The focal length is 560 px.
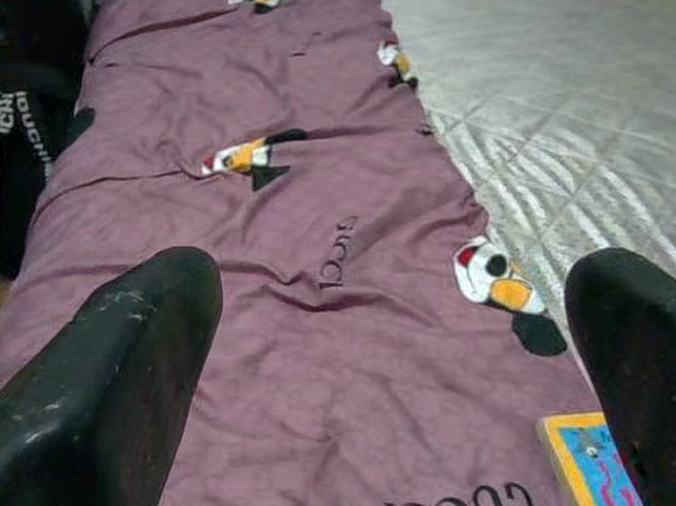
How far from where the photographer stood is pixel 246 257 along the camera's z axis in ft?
1.73

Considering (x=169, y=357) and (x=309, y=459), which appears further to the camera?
(x=309, y=459)

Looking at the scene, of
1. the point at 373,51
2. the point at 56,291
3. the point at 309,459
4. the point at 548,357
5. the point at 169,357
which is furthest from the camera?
the point at 373,51

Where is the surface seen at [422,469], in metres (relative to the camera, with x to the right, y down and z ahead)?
(0.056, 0.143, 0.362)

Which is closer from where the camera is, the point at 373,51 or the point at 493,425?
the point at 493,425

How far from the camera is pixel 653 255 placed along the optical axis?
1.878 ft

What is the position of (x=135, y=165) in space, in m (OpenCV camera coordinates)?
(-0.237, -0.103, 0.654)

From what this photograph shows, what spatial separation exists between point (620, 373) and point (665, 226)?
62.0cm

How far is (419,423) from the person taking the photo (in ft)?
1.27

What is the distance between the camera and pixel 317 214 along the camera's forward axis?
568 mm

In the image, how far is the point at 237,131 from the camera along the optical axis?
695 millimetres

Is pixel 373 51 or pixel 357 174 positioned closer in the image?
pixel 357 174

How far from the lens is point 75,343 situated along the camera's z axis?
0.221 ft

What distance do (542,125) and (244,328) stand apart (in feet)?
1.73

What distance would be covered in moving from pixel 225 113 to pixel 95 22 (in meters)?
0.42

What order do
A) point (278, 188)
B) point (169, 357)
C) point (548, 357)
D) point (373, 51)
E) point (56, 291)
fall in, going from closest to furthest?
point (169, 357) → point (548, 357) → point (56, 291) → point (278, 188) → point (373, 51)

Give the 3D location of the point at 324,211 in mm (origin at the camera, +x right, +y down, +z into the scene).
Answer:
(-14, -43, 570)

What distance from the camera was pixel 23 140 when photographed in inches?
37.66

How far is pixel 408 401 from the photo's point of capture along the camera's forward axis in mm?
402

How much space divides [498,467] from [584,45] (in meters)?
0.86

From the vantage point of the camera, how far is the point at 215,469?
1.253 ft

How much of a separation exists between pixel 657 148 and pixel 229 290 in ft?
1.96

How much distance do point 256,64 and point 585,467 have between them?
2.231 feet
